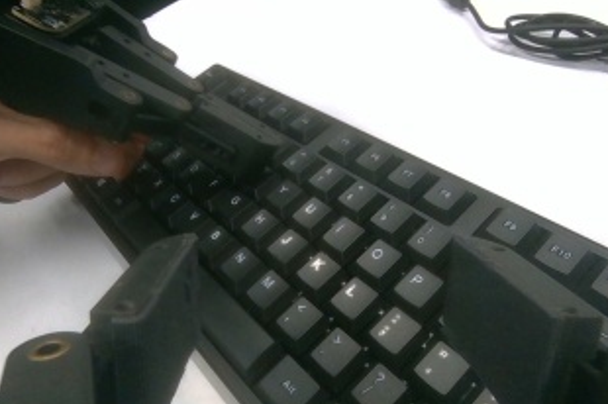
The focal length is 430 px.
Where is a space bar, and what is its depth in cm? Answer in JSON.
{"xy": [240, 336], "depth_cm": 16.0}
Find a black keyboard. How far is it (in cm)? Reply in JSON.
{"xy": [328, 236], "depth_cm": 17.6}
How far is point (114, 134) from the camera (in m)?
0.172
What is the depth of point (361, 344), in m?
0.151
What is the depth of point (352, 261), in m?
0.171
